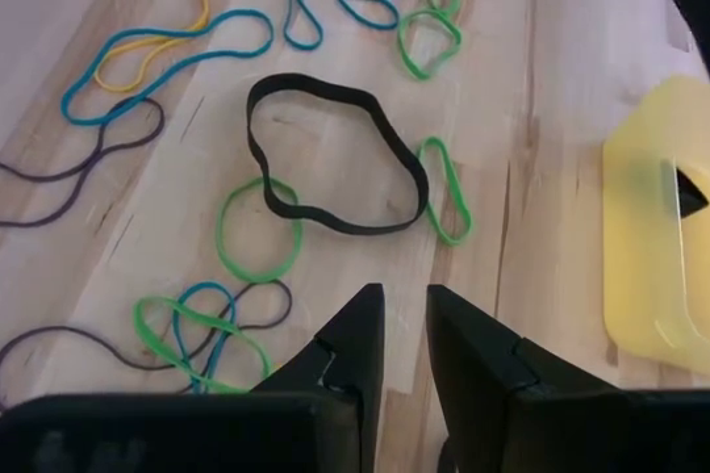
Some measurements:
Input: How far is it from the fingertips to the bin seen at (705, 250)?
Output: 31.9 centimetres
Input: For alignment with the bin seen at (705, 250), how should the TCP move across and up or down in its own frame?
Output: 23.9 centimetres to the right / 6.8 centimetres down
